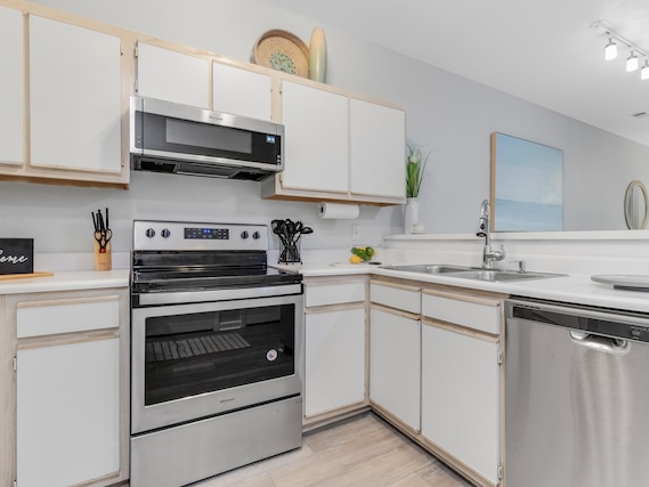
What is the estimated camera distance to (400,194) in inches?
102

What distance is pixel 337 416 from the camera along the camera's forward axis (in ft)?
6.76

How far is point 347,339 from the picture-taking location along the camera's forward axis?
2.07 meters

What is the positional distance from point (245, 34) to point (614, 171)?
537 centimetres

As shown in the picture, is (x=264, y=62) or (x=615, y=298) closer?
(x=615, y=298)

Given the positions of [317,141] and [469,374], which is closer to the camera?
[469,374]

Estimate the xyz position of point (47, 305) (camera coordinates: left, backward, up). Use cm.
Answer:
(107, -138, -24)

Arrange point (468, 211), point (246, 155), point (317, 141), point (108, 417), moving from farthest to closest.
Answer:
point (468, 211), point (317, 141), point (246, 155), point (108, 417)

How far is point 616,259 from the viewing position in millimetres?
1474

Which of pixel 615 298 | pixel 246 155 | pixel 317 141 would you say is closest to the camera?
pixel 615 298

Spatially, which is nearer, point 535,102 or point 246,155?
point 246,155

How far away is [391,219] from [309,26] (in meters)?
1.62

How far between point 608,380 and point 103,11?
9.41 feet

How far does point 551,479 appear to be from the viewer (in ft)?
3.94

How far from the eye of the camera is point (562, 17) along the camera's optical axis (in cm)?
248

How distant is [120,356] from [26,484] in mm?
531

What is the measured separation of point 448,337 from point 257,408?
98 cm

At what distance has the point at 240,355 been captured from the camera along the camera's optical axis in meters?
1.70

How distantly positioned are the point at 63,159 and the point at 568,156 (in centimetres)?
506

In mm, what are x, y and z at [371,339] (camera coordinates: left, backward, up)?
(-289, -2130, -588)

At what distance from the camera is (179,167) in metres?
1.96

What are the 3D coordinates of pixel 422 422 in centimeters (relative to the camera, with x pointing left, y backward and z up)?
(-50, -175, -90)

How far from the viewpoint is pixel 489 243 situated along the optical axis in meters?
1.98
